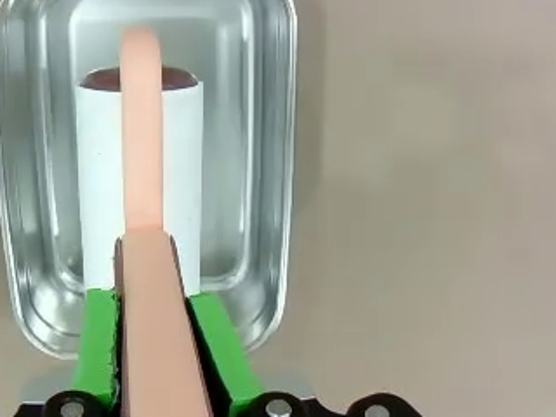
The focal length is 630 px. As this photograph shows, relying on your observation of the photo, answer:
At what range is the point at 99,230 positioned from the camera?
0.210 metres

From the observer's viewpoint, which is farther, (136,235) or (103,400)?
(136,235)

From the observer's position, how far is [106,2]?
0.926 ft

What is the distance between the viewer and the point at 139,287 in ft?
0.500

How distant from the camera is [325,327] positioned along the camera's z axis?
1.200 ft

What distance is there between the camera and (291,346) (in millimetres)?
367

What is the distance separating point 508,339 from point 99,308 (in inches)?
12.63

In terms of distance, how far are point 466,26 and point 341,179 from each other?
0.349 feet

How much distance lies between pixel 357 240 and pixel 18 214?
0.181m

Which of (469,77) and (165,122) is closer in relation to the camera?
(165,122)

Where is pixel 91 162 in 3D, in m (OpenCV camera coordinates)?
(-0.063, -0.015, 0.205)

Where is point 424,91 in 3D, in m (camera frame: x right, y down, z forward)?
(0.079, -0.061, 0.326)

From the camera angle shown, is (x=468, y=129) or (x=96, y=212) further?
(x=468, y=129)

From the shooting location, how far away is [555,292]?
38.6 centimetres

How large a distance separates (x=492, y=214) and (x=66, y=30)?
10.08 inches

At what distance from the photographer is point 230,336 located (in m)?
0.139

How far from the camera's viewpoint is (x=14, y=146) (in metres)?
0.264

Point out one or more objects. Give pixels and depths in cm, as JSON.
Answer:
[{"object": "pan", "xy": [23, 96], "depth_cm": 27.4}, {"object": "handle", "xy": [139, 148], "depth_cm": 17.9}]
